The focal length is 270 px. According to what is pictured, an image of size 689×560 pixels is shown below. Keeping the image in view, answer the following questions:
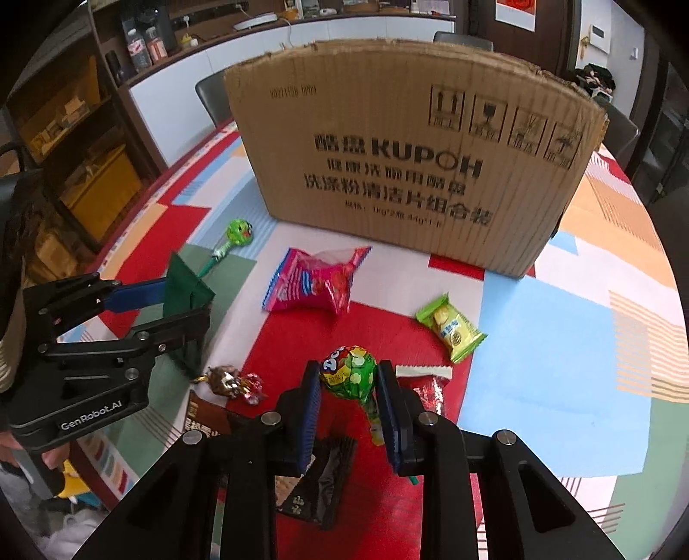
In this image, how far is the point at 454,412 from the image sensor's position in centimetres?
14.5

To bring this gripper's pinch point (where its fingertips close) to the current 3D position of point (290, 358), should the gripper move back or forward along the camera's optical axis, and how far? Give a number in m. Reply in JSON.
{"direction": "forward", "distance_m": 0.046}

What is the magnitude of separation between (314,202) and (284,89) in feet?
0.309

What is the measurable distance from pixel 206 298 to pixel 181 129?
3.418ft

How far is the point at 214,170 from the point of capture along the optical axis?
323 mm

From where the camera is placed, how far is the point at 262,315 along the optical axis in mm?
194

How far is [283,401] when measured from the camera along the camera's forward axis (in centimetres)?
8.5

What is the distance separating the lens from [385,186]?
160 millimetres

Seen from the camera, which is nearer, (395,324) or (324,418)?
(324,418)

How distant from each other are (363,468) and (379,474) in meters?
0.011

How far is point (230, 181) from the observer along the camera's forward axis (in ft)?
0.981

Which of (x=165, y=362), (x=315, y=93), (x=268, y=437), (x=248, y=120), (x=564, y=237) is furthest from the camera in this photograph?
(x=564, y=237)

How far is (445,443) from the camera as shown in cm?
6.1

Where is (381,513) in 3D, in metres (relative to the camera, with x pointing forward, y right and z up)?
(0.117, 0.020, -0.128)

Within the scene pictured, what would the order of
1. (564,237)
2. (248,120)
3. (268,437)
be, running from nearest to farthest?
(268,437), (248,120), (564,237)

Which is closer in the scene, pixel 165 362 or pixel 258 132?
pixel 258 132

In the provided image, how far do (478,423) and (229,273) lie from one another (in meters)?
0.227

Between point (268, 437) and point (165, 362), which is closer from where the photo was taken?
point (268, 437)

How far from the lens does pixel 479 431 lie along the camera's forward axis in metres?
0.136

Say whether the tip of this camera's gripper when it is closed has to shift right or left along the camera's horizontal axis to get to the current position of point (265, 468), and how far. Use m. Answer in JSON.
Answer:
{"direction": "left", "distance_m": 0.022}

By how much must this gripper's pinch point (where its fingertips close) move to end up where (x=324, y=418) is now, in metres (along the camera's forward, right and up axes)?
(0.023, -0.016, -0.039)

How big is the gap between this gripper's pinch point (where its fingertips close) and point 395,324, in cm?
6.2

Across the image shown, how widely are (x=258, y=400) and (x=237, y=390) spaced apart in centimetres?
1.6

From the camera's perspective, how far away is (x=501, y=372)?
0.152 meters

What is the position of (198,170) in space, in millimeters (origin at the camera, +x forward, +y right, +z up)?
(333, -235, 197)

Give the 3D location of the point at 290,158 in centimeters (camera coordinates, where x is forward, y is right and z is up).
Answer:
(16.6, -4.0, 9.7)

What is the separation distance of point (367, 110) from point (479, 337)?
15.4cm
